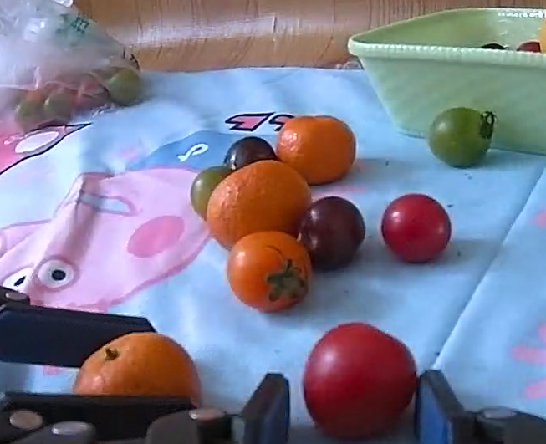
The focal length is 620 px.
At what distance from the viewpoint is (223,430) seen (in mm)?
103

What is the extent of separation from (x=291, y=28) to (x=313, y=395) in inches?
19.22

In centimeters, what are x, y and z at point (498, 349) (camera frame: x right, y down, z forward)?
(6.6, 3.7, 17.1)

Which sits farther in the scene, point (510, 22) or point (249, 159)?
point (510, 22)

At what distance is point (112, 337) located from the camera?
187 millimetres

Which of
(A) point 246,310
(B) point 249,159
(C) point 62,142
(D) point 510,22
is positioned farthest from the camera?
(C) point 62,142

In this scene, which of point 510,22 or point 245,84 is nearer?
point 510,22

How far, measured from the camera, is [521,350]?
0.168m

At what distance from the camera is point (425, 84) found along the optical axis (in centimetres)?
30.0

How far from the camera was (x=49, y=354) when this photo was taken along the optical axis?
0.182m

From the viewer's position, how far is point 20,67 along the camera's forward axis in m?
0.498

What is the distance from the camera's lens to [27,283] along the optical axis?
10.23 inches

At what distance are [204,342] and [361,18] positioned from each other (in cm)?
40.2

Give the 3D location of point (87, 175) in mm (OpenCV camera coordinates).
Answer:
(-110, -28, 357)

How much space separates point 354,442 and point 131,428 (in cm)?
5.5

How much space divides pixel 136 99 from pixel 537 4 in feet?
1.116

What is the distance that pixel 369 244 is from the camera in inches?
9.37

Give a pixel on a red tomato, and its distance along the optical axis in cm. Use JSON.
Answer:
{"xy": [359, 380], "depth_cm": 13.6}
